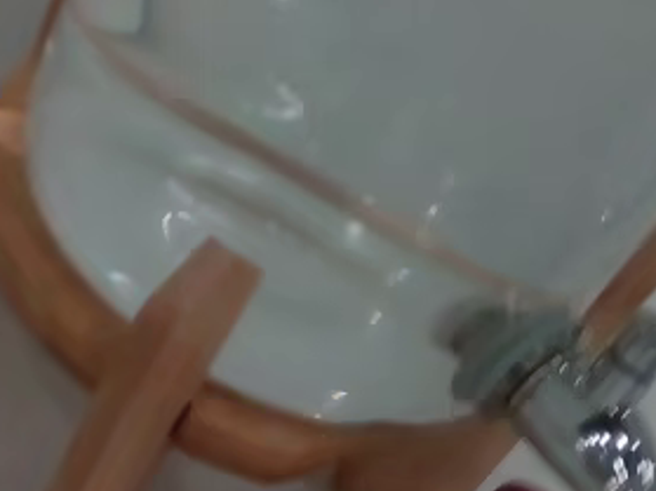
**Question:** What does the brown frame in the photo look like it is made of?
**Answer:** The brown frame looks like it is made of wood.

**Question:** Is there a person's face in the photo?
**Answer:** No, there isn't.

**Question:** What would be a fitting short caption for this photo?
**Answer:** Close-up of a clear container with a metal spigot

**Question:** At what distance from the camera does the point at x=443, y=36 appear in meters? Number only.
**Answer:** 0.280

